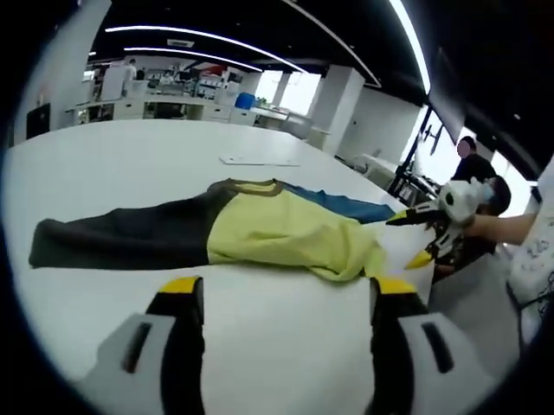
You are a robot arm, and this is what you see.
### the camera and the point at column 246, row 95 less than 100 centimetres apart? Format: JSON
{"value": false}

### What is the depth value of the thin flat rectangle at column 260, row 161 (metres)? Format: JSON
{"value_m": 0.576}

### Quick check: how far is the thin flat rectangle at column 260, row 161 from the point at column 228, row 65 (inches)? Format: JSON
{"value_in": 287.1}

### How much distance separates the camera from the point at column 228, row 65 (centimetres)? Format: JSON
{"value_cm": 529.4}

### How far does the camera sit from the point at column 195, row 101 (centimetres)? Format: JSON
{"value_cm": 196.4}

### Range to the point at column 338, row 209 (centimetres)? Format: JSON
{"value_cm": 45.7}

